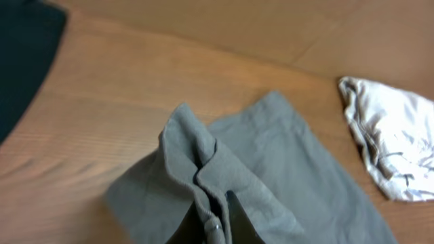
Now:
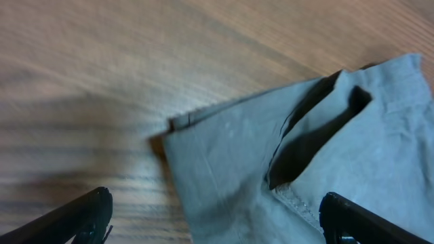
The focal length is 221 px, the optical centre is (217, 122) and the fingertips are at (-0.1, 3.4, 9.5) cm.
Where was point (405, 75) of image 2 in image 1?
[273, 102]
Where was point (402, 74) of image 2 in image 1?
[271, 103]
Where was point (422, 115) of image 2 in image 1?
[292, 120]
